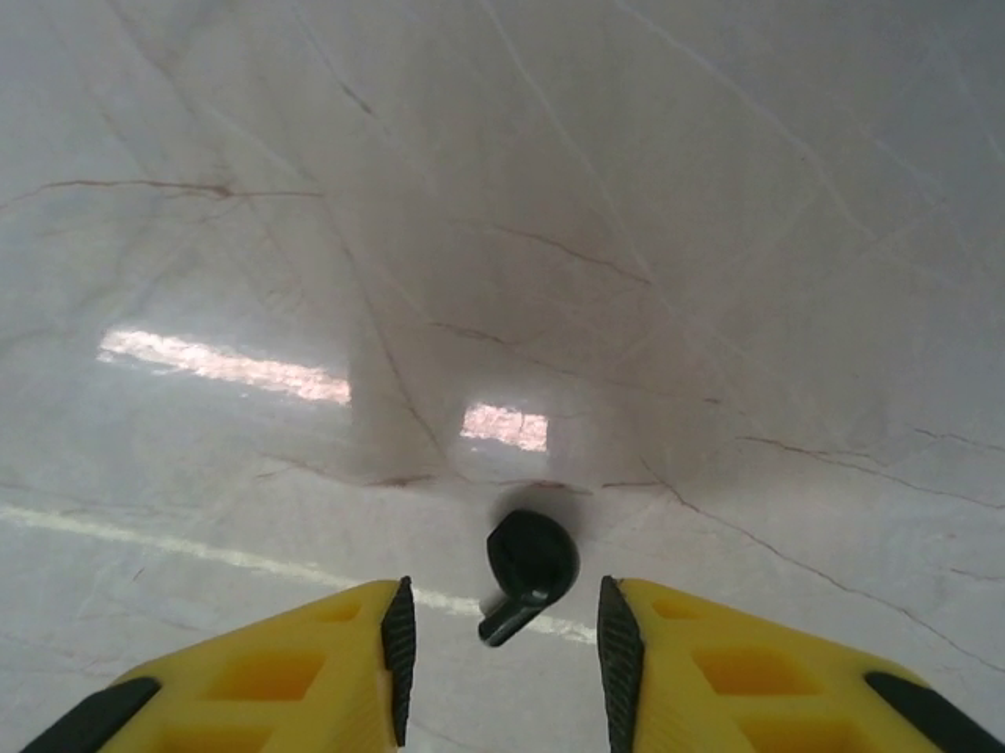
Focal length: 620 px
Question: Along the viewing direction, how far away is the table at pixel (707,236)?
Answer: The depth is 8.7 centimeters.

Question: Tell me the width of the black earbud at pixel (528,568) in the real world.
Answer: Close to 1.4 centimeters.

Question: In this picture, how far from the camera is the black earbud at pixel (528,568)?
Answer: Around 10.4 centimeters.

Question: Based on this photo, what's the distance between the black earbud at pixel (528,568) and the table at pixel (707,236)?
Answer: 6.0 centimeters or so.

